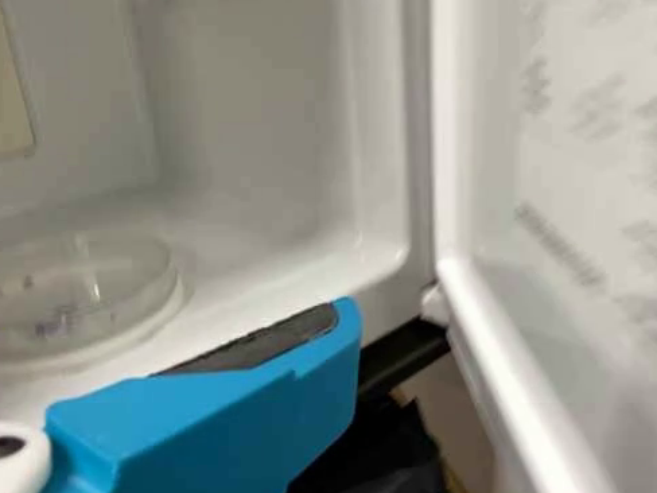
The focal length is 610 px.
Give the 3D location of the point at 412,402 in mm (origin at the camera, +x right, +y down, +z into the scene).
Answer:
(44, 81, 319)

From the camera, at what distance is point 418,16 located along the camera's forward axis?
10.48 inches

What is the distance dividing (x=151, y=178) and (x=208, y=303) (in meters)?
0.193

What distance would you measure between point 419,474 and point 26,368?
17.2 centimetres

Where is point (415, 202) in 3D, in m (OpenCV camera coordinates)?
(0.042, -0.021, 0.294)

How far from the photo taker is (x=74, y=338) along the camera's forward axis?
0.242m

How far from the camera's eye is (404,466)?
0.289 meters

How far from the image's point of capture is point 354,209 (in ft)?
1.102

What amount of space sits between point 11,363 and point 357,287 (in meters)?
0.147

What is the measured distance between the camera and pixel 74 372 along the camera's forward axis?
0.243m

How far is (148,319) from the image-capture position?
25.9 centimetres

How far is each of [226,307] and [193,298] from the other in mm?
22

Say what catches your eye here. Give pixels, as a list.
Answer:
- clear petri dish (58,298)

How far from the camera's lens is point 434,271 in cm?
30.7

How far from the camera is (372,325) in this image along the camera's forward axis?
30.2 cm
